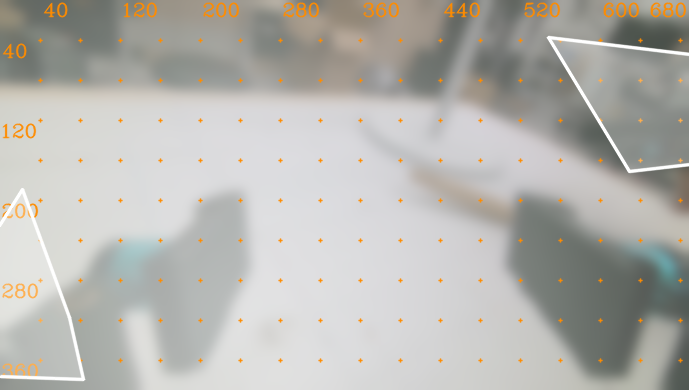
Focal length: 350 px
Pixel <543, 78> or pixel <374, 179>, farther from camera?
Pixel <543, 78> is farther.
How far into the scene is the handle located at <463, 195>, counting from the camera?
Roughly 0.35 metres from the viewpoint.
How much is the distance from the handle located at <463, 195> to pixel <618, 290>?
roughly 0.29 metres
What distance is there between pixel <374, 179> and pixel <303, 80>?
About 2.23 metres.
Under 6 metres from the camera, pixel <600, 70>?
yes
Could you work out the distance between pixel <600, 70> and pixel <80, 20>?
The distance is about 4.21 metres.
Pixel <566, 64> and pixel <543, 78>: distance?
Roughly 0.29 metres in a straight line.
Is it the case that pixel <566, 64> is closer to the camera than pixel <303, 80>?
no
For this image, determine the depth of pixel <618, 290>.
Approximately 0.06 metres.
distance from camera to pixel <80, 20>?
Approximately 2.05 metres.
